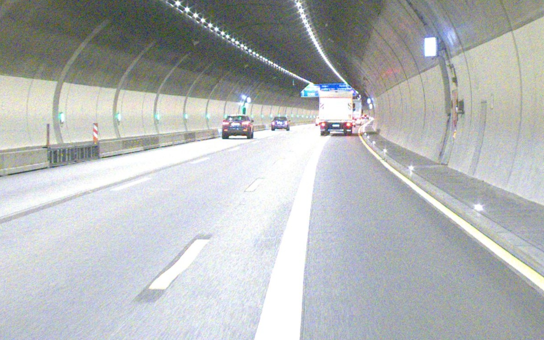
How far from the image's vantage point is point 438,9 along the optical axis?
143ft

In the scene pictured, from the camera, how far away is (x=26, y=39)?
201 ft

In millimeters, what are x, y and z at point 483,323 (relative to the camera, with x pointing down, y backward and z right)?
(1134, -11635, 1574)

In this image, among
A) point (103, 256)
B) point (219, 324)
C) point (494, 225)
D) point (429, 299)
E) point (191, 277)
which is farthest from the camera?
point (494, 225)

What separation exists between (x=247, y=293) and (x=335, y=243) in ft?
17.9

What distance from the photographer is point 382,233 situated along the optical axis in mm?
20422

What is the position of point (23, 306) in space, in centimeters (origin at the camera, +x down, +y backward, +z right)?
(106, -1244, -195)

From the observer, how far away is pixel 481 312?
12355mm

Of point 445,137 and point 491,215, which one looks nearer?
point 491,215

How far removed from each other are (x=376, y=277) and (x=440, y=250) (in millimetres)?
3178

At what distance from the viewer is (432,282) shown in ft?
48.5

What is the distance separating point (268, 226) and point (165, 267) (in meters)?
6.04

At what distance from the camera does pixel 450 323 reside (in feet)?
38.1

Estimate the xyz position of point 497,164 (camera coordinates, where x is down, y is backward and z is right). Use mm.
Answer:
(-109, -33525, 4849)

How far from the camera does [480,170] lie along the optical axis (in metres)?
37.1

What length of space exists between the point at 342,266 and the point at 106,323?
15.0ft

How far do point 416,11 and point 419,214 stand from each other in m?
26.1

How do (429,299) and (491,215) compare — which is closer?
(429,299)

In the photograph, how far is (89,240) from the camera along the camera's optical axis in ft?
61.0

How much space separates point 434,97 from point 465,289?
47.7 m

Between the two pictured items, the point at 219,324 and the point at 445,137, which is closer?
the point at 219,324

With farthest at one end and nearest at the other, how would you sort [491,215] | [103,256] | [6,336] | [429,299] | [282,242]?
[491,215]
[282,242]
[103,256]
[429,299]
[6,336]

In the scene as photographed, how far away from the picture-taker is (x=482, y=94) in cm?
3978
